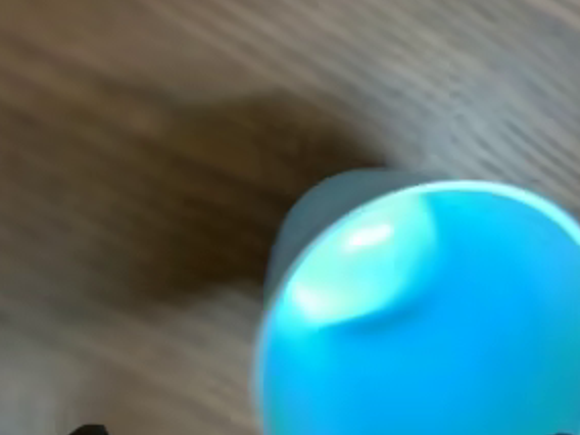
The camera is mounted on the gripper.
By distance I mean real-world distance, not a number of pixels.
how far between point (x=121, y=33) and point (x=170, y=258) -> 69 mm
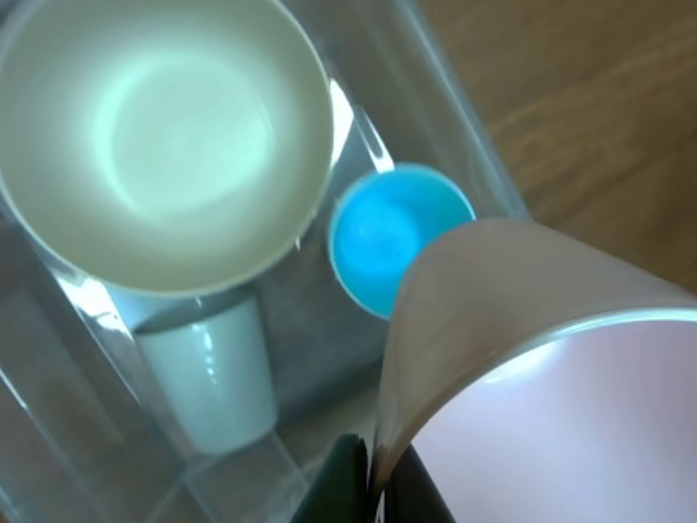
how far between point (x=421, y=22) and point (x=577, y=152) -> 202 mm
